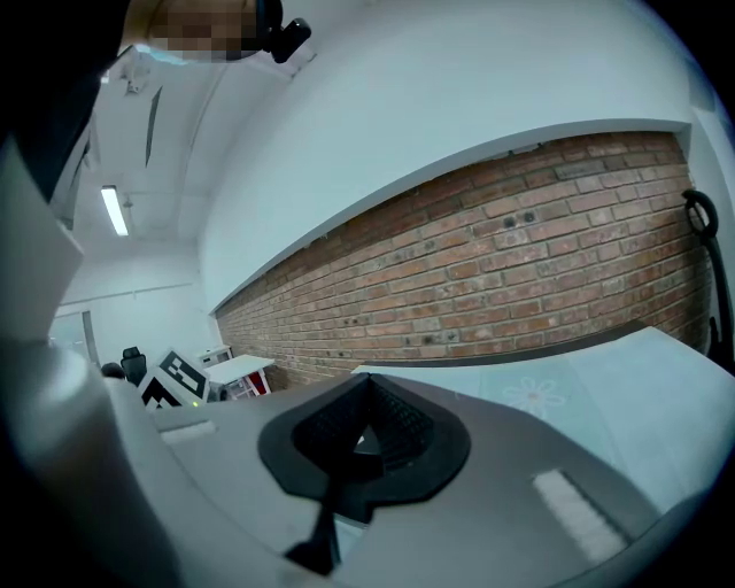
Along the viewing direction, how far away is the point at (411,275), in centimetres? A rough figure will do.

66

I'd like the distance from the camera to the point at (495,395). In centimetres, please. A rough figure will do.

35

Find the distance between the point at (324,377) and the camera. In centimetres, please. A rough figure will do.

105

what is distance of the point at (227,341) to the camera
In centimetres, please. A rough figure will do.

245

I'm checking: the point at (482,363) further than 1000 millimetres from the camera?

No.

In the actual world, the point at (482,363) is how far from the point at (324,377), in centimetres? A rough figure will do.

93

